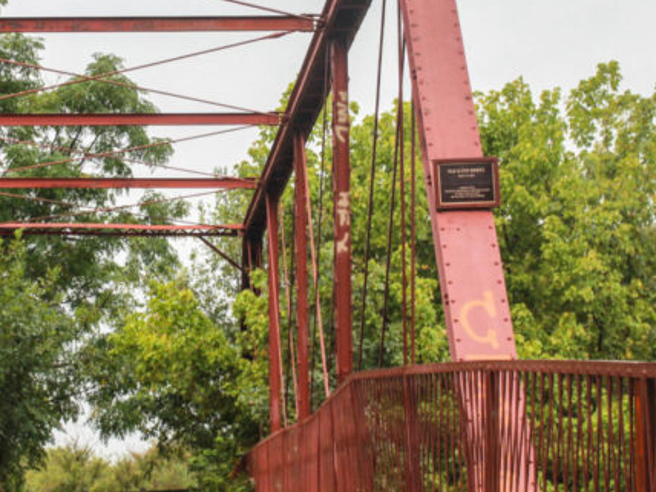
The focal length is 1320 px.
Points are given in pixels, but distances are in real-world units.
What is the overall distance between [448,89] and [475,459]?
2.80 m

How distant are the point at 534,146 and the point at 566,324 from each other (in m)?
5.28

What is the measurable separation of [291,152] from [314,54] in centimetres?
421

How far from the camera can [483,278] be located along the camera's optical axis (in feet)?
22.7

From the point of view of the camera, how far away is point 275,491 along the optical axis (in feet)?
48.2

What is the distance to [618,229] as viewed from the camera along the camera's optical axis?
31351 millimetres

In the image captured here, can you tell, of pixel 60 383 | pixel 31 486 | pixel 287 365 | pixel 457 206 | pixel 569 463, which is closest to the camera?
pixel 569 463

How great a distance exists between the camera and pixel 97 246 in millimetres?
39143

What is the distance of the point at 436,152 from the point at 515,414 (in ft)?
8.63

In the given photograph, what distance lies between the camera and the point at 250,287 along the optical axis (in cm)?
2426

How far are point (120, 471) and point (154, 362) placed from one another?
17.9 meters

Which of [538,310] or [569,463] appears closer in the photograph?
[569,463]

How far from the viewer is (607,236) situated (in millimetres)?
30966

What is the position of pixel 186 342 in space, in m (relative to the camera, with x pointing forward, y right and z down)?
(25.97, -2.79, 1.91)

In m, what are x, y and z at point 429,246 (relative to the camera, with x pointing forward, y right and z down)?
(30.82, 2.33, -0.01)

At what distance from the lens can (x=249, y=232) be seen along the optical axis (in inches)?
934

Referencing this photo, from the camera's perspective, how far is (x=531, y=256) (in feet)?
102

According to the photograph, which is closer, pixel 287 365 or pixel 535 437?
pixel 535 437

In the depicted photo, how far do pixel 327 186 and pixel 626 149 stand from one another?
764 centimetres

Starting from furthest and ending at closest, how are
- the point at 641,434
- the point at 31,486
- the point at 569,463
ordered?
the point at 31,486, the point at 569,463, the point at 641,434

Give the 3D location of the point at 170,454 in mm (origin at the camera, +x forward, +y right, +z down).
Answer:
(34955, -4159, 5518)

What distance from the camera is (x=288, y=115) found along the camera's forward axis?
15.6 meters
